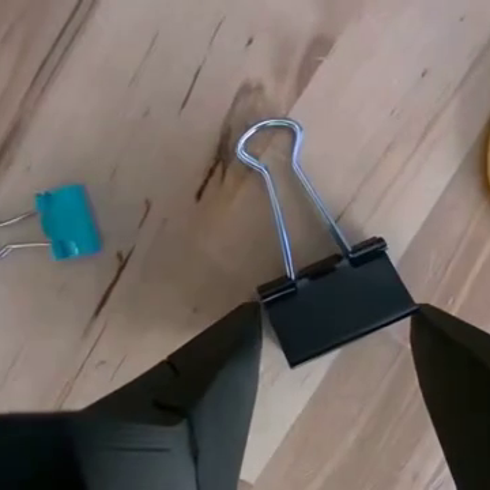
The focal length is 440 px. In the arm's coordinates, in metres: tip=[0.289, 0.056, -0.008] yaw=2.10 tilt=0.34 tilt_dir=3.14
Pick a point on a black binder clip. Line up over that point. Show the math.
Black binder clip: at (340, 312)
Spot straight below the gripper: (342, 319)
Error right in the image ~ -0.002 m
Error up in the image ~ 0.002 m
Image right, in the arm's axes = (cos(yaw), sin(yaw)) = (cos(2.10), sin(2.10)) = (-0.505, 0.863)
Image up, in the arm's axes = (-sin(yaw), cos(yaw)) = (-0.863, -0.505)
Move = error right * image right + error up * image up = -0.002 * (-0.505, 0.863) + 0.002 * (-0.863, -0.505) = (-0.001, -0.003) m
Goal = tip + move = (0.289, 0.056) + (-0.001, -0.003) = (0.288, 0.053) m
Length of the move = sqrt((-0.001)**2 + (-0.003)**2) = 0.003 m
Already lined up (within 0.02 m)? 0.003 < 0.02, so yes
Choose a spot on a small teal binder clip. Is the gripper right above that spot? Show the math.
Small teal binder clip: at (46, 233)
Spot straight below the gripper: (342, 319)
Error right in the image ~ -0.068 m
Error up in the image ~ 0.021 m
Image right, in the arm's axes = (cos(yaw), sin(yaw)) = (cos(2.10), sin(2.10)) = (-0.505, 0.863)
Image up, in the arm's axes = (-sin(yaw), cos(yaw)) = (-0.863, -0.505)
Move = error right * image right + error up * image up = -0.068 * (-0.505, 0.863) + 0.021 * (-0.863, -0.505) = (0.016, -0.069) m
Goal = tip + move = (0.289, 0.056) + (0.016, -0.069) = (0.305, -0.013) m
Length of the move = sqrt(0.016**2 + (-0.069)**2) = 0.071 m
Lined up (within 0.02 m)? 0.071 >= 0.02, so no
